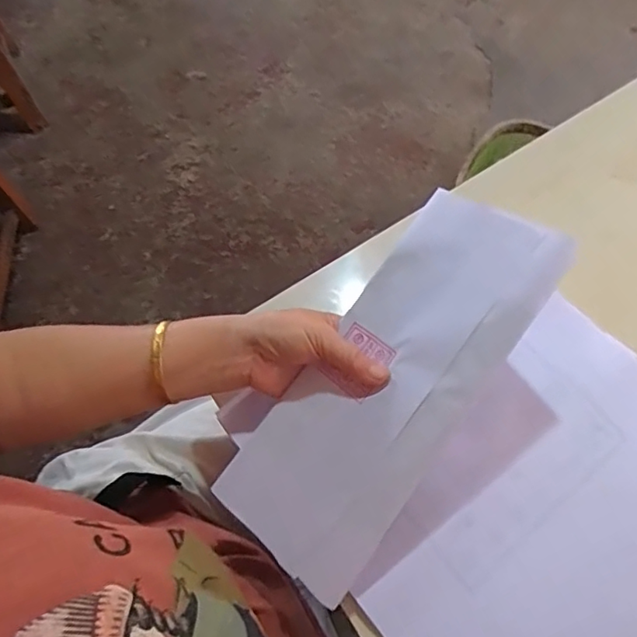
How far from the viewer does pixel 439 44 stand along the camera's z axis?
1470 mm

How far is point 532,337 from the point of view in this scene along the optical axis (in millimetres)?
450

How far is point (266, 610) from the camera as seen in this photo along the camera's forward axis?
17.68 inches

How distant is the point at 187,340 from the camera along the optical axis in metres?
0.428

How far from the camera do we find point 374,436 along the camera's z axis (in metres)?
0.408

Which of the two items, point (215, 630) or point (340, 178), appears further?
point (340, 178)

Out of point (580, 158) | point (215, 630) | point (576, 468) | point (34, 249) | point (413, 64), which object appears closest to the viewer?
point (215, 630)

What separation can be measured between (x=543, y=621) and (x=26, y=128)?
5.187ft

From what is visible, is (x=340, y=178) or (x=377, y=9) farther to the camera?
(x=377, y=9)

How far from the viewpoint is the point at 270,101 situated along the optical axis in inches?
56.84

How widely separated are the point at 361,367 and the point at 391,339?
32 mm

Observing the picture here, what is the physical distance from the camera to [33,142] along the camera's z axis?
1.447 m

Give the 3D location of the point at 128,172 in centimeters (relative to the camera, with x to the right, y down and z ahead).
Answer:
(-47.5, -36.6, 141.5)

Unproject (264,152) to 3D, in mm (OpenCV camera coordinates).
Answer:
(-131, -401, 1369)

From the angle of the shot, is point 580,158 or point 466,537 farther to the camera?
point 580,158

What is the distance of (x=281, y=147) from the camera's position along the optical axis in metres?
1.373

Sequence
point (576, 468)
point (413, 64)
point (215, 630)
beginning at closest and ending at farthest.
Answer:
point (215, 630)
point (576, 468)
point (413, 64)

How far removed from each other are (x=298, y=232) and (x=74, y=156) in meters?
0.623

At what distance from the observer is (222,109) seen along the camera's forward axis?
4.847 feet

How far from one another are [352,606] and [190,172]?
48.42 inches

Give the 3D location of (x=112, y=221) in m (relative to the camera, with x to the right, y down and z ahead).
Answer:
(-0.494, -0.232, 1.354)

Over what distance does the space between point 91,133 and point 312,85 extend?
596 millimetres

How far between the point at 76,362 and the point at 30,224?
105.9 cm
